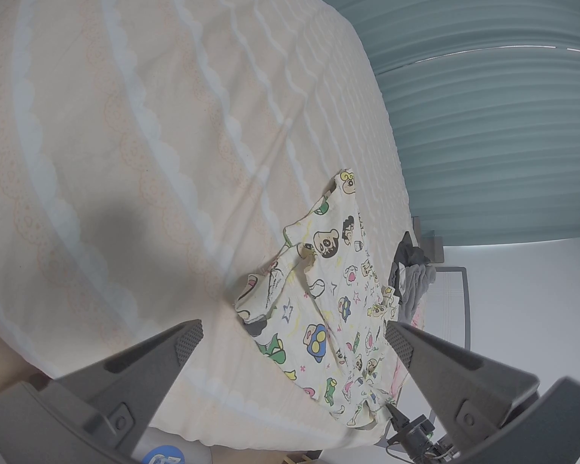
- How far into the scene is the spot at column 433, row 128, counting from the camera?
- 108.5 centimetres
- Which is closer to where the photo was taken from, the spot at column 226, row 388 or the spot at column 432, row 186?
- The spot at column 226, row 388
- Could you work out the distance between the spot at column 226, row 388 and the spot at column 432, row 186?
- 183.9 centimetres
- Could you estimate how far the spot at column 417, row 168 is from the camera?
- 134.9 centimetres
